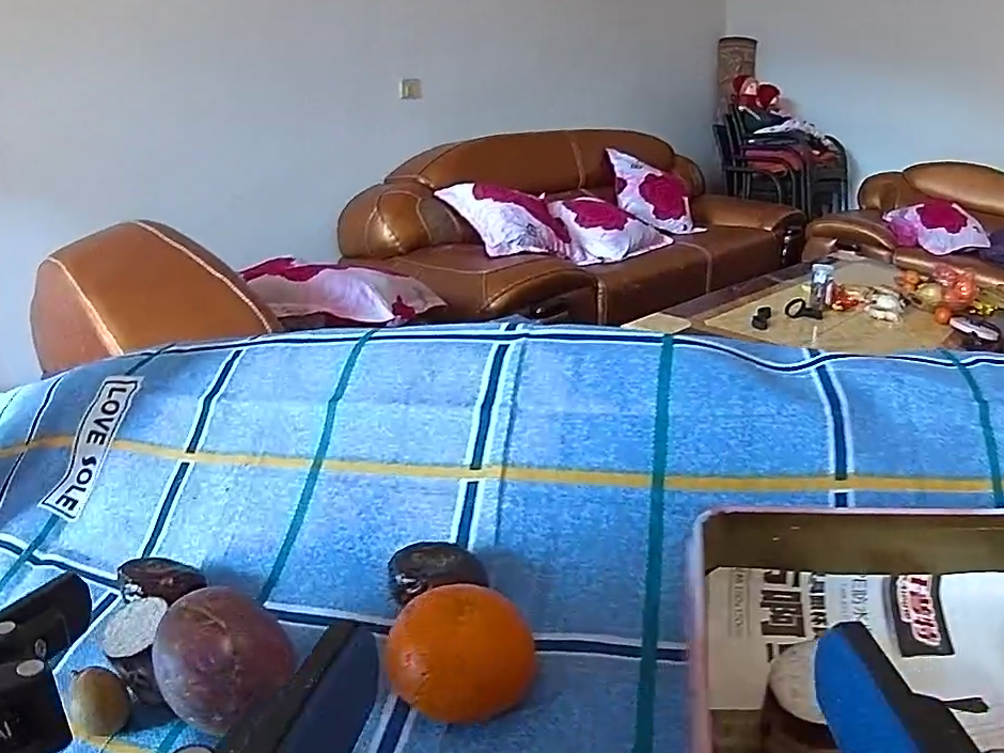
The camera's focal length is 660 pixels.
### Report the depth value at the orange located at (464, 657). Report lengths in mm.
183 mm

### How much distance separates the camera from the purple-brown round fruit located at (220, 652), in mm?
163 mm

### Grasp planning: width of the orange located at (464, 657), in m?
0.045 m

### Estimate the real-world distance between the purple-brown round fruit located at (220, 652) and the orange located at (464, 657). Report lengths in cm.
7.4 cm

